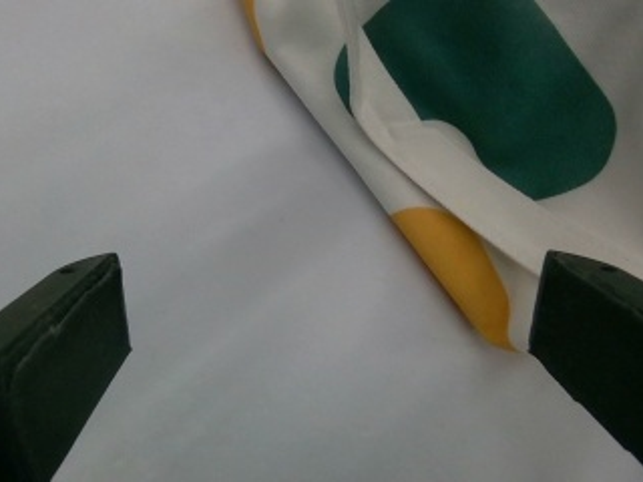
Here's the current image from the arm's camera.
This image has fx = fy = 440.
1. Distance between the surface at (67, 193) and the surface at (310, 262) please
Just about 4.5 inches.
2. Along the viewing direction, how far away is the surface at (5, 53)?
About 8.1 inches.
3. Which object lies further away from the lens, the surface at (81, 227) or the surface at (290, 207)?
That would be the surface at (290, 207).
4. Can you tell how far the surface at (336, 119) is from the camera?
It's roughly 8.4 inches from the lens.
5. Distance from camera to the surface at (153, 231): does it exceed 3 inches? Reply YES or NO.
YES.
